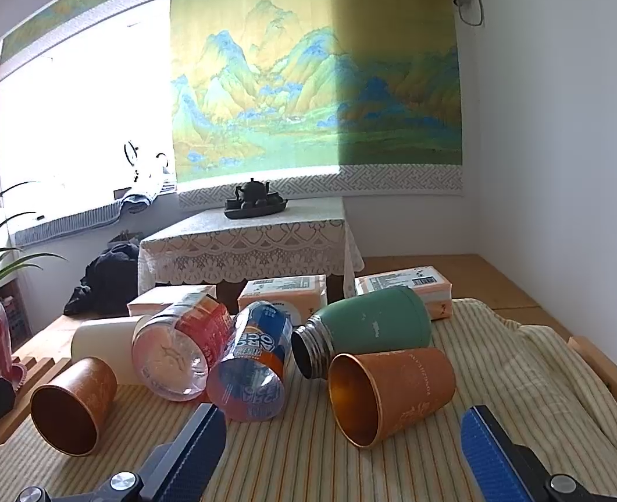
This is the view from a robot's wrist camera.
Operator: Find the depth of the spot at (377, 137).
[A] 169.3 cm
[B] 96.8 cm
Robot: A
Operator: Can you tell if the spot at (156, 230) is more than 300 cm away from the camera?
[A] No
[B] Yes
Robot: A
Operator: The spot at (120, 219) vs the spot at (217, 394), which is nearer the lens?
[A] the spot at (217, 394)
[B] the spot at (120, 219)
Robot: A
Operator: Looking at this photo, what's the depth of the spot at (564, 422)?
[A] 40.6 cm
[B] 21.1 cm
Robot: B
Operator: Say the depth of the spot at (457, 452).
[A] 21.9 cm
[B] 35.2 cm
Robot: A
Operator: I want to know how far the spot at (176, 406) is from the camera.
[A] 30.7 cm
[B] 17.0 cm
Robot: A
